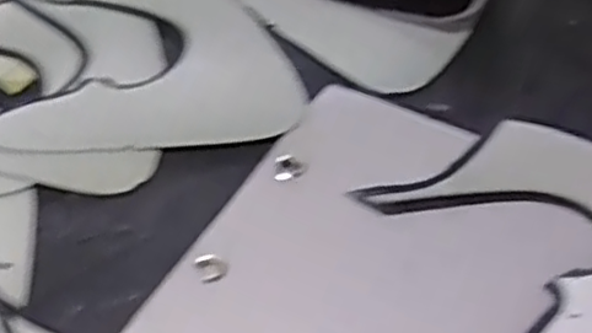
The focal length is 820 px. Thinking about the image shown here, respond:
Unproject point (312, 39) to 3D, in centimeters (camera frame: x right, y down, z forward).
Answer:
(0.9, -8.0, 53.8)

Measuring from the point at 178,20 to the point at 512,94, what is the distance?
218 mm

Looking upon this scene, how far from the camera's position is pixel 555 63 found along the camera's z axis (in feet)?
1.68

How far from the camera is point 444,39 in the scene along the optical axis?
1.738ft

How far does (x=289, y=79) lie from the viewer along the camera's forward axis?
0.51 metres

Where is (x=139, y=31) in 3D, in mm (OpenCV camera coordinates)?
(-105, -89, 546)

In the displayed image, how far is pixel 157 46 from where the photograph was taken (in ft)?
1.77

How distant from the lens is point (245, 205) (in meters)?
0.44

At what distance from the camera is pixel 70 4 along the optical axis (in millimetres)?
571

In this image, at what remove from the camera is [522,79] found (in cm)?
50.3

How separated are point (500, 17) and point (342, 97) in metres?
0.12

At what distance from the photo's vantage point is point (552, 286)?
0.38 m

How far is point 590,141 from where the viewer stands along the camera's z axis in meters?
0.47

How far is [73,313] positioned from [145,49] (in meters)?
0.21

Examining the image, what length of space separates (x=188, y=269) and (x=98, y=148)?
99 millimetres

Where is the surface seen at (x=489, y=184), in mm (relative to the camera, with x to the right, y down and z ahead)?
(99, 11, 446)
